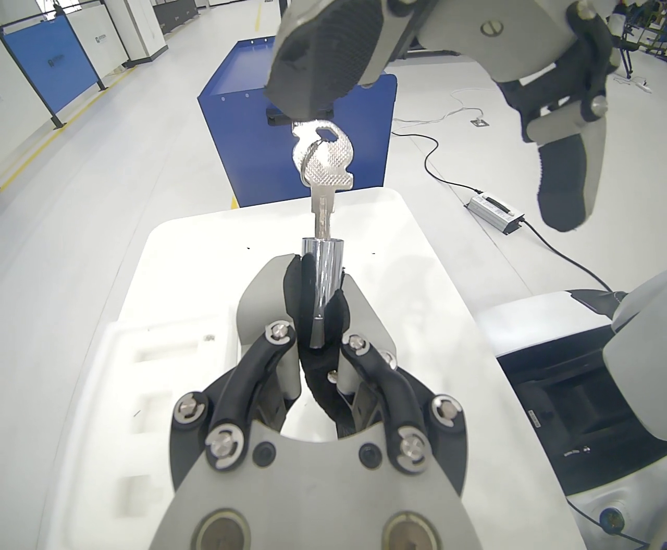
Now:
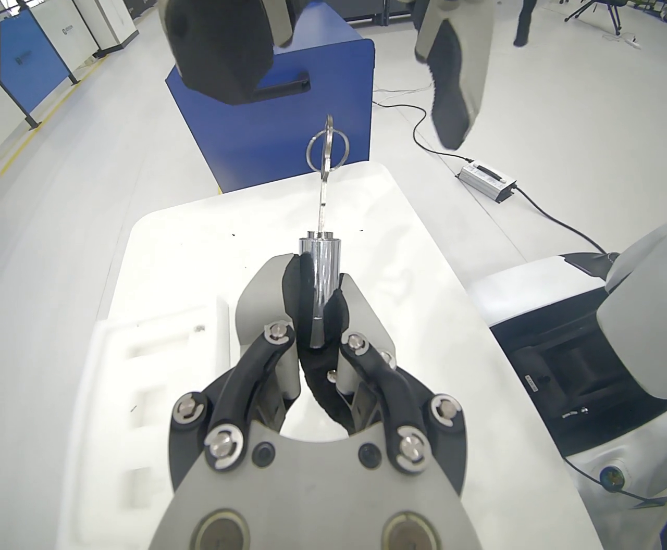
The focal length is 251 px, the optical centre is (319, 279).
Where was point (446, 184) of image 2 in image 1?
[455, 213]
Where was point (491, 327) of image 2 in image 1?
[497, 357]
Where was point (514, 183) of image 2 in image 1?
[521, 216]
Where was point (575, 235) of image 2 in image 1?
[581, 271]
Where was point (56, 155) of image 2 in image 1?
[77, 156]
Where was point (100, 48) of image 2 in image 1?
[130, 58]
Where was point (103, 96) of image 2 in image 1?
[129, 104]
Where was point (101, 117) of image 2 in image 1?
[125, 124]
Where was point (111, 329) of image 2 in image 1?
[121, 331]
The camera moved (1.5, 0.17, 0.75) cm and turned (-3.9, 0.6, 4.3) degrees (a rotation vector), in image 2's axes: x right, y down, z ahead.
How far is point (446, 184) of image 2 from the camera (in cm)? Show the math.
In image 1: (455, 213)
Lens distortion: small
Corrected for the turn = (455, 213) rotated by (3.9, -0.6, -4.3) degrees = (449, 185)
Parallax in x = 449 - 446 = 3 px, too small to triangulate
Depth ≈ 138.0 cm
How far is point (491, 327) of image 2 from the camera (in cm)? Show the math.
In image 1: (497, 357)
Lens distortion: small
Corrected for the turn = (497, 357) rotated by (3.9, -0.6, -4.3) degrees = (495, 325)
Parallax in x = 495 - 491 = 4 px, too small to triangulate
Depth ≈ 60.3 cm
